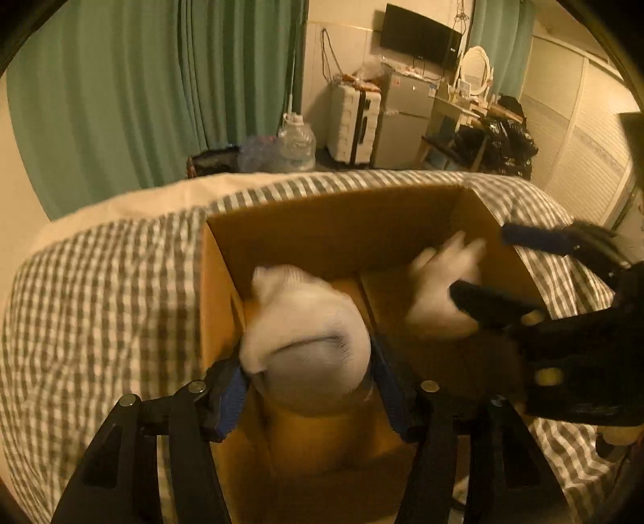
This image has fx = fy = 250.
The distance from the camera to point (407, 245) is 23.4 cm.
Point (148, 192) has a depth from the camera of 43.7 cm.
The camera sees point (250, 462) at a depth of 10.9 cm.
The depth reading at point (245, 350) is 9.1 cm.
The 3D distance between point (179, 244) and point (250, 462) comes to 23.7 cm.
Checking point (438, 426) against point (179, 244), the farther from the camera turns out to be point (179, 244).
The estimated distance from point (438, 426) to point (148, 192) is 59.6 cm.
